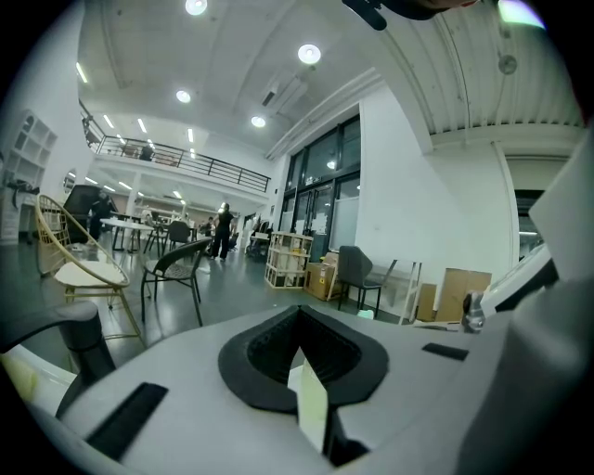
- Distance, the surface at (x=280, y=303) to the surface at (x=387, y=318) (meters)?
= 1.3
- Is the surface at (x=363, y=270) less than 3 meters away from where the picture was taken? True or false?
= True
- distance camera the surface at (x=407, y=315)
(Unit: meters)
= 1.4
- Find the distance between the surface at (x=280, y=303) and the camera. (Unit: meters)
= 1.6
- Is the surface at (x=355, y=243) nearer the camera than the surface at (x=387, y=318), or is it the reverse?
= surface at (x=387, y=318)
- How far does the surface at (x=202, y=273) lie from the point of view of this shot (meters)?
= 2.0
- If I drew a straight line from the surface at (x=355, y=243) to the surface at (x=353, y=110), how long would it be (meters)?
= 3.5
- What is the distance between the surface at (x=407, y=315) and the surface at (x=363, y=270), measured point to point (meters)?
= 1.1
